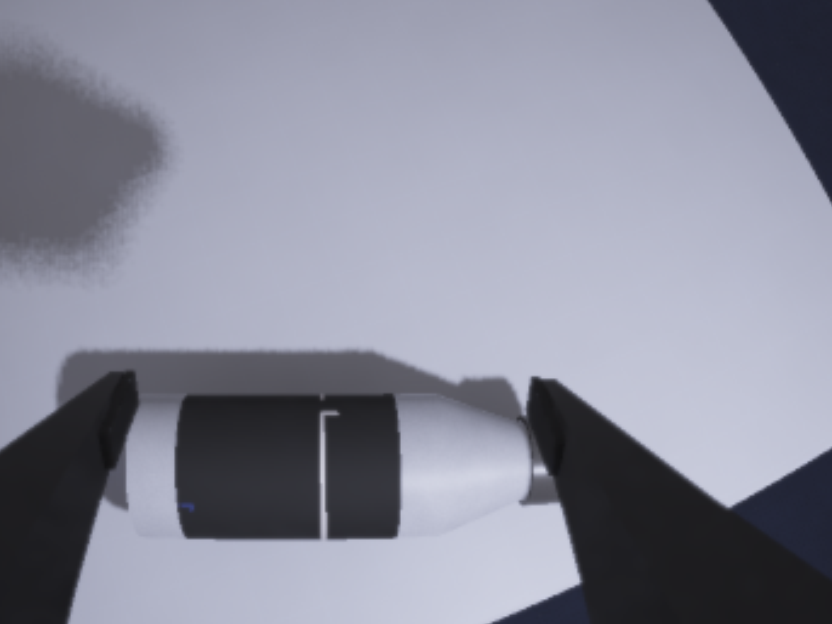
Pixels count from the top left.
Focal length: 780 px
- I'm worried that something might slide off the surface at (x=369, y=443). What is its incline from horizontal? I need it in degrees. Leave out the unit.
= 11
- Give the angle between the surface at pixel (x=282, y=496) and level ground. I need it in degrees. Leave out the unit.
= 28
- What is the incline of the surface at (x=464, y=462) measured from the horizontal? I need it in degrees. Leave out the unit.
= 22
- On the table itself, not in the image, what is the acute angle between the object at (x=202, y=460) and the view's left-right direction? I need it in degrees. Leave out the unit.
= 3
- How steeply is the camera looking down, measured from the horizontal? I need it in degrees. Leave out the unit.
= 71
